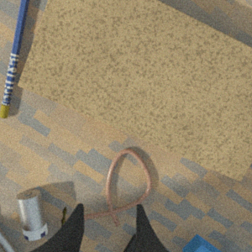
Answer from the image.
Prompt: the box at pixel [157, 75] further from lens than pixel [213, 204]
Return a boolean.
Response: False

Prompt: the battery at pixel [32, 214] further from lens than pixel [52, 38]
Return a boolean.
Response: True

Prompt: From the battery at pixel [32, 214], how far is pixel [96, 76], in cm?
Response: Roughly 16.3 cm.

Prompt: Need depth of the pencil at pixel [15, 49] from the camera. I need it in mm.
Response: That's 300 mm.

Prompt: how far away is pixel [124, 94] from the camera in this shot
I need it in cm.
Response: Roughly 29.1 cm.

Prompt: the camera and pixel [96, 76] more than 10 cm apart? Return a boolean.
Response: True

